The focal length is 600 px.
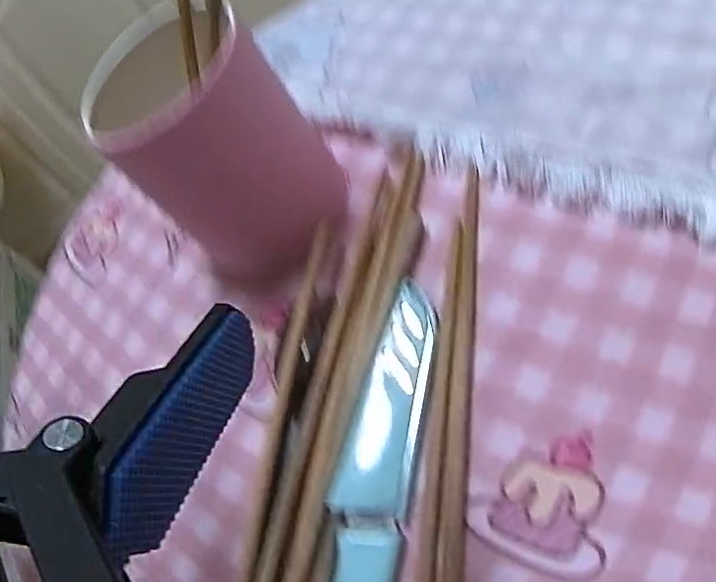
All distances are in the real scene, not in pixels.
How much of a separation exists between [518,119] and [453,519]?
18.1cm

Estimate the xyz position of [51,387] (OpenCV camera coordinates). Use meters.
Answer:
(-0.187, 0.068, 0.332)

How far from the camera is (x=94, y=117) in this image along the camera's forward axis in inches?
9.31

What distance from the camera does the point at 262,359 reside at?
280mm

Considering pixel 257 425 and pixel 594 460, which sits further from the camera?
pixel 257 425

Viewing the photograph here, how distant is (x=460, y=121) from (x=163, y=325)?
0.190 metres

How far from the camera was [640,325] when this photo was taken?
21.1cm

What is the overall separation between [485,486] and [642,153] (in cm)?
15.3

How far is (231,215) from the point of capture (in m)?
0.252

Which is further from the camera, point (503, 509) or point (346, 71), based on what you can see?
point (346, 71)

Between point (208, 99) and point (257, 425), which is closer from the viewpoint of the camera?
point (208, 99)

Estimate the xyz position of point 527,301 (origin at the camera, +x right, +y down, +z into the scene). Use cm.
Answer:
(6.7, 0.5, 23.6)

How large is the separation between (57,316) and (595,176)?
325 millimetres

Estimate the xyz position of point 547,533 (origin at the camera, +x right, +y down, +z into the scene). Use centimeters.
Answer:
(6.1, 9.0, 19.7)

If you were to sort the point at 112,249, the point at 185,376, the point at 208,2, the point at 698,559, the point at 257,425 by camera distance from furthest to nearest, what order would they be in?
the point at 112,249 > the point at 257,425 > the point at 208,2 > the point at 698,559 > the point at 185,376

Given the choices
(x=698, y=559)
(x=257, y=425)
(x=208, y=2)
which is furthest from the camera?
(x=257, y=425)

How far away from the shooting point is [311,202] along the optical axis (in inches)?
10.78

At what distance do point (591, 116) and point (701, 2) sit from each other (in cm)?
9.8

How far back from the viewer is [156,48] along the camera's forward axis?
0.253 metres

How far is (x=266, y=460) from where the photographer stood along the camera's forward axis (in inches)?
9.76

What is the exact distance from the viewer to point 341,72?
33.9 cm

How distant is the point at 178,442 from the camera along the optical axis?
9.6 centimetres

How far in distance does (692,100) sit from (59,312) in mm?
380
